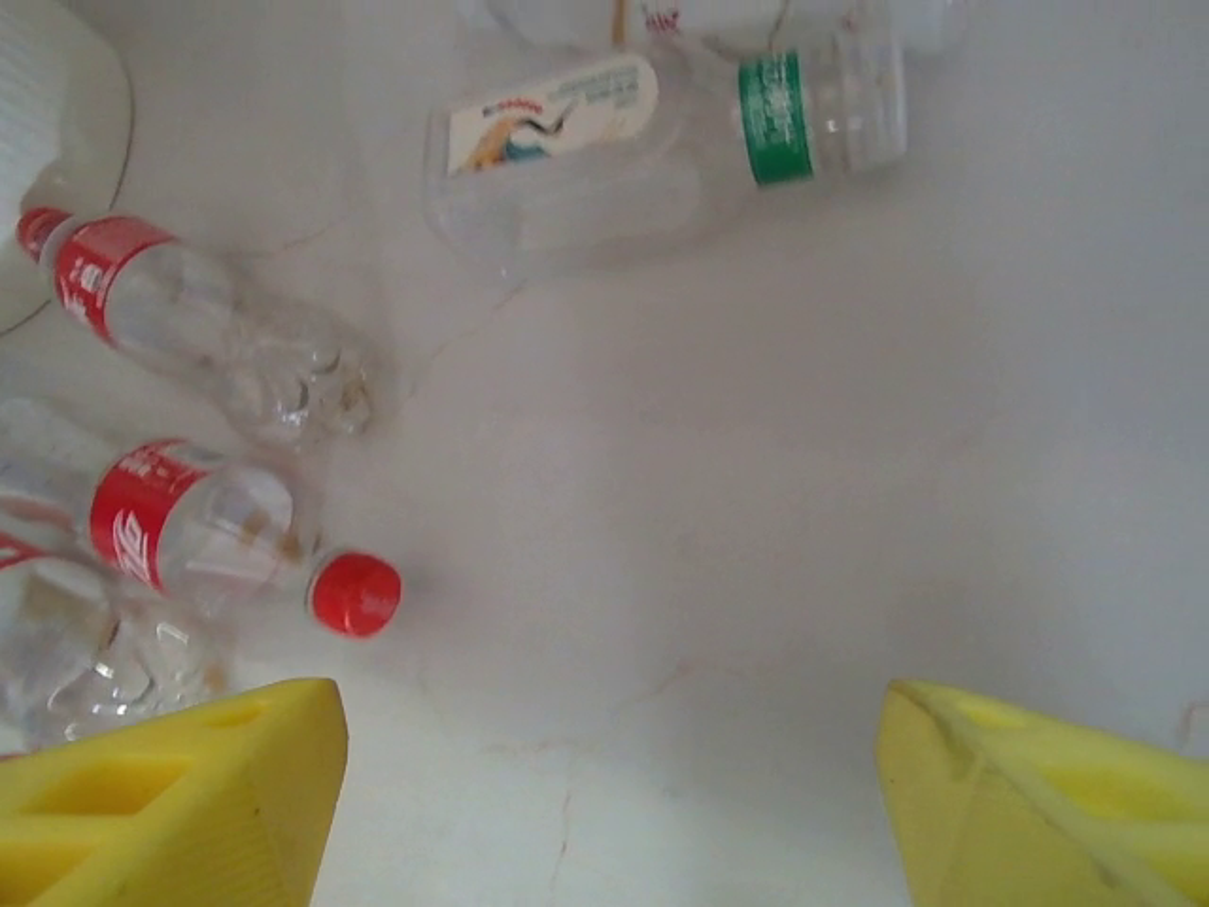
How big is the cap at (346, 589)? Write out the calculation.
Actual size ≈ 3.1 cm
Edges: (316, 574), (393, 613)
Size in pixels = √((393 − 316)² + (613 − 574)²) = 86 px
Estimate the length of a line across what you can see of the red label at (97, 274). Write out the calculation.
Actual size ≈ 5.3 cm
Edges: (74, 315), (132, 217)
Size in pixels = √((132 − 74)² + (315 − 217)²) = 114 px
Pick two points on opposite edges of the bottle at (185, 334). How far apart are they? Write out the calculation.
Actual size ≈ 5.9 cm
Edges: (165, 375), (223, 263)
Size in pixels = √((223 − 165)² + (375 − 263)²) = 126 px
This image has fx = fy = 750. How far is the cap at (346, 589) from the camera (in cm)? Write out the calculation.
Depth = focal length × actual size / size in pixels = 750 × 3.1 / 86 = 27.0 cm
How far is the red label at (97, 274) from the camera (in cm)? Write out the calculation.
Depth = focal length × actual size / size in pixels = 750 × 5.3 / 114 = 34.9 cm
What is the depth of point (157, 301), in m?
0.324
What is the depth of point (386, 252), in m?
0.345
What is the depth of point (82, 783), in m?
0.069
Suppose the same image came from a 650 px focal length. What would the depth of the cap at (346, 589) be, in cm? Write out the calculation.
Depth = focal length × actual size / size in pixels = 650 × 3.1 / 86 = 23.4 cm
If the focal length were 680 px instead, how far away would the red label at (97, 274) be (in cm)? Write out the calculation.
Depth = focal length × actual size / size in pixels = 680 × 5.3 / 114 = 31.6 cm
